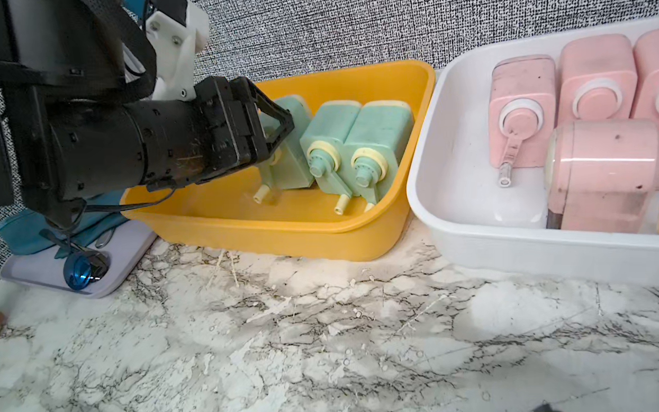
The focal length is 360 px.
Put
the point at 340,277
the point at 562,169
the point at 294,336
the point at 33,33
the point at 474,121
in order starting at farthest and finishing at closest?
the point at 474,121
the point at 340,277
the point at 294,336
the point at 562,169
the point at 33,33

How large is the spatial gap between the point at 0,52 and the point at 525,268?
1.098 ft

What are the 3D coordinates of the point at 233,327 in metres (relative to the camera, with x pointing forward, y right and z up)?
(0.360, -0.095, -0.115)

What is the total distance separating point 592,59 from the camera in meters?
0.296

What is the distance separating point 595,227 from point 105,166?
1.094ft

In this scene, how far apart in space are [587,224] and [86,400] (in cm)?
48.2

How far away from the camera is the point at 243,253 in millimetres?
430

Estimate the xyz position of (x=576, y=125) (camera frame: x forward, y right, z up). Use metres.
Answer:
(0.236, 0.172, 0.051)

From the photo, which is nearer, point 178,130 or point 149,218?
point 178,130

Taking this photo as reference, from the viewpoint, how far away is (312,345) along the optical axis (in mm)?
309

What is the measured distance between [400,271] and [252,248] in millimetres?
164

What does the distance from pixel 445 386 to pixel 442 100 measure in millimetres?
255

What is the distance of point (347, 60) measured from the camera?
2.116 feet

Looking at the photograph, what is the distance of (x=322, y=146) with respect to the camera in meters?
0.365

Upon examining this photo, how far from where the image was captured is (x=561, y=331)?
23.7 cm

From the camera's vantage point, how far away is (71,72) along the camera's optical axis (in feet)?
0.685

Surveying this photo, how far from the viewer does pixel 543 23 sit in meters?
0.483

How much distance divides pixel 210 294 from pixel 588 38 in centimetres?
44.6

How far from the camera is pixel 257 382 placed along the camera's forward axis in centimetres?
30.6

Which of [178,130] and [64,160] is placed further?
[178,130]

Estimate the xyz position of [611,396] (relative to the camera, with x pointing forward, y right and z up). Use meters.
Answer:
(0.200, 0.179, -0.113)

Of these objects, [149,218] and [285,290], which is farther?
[149,218]

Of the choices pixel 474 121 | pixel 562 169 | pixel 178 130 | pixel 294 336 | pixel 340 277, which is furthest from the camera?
pixel 474 121
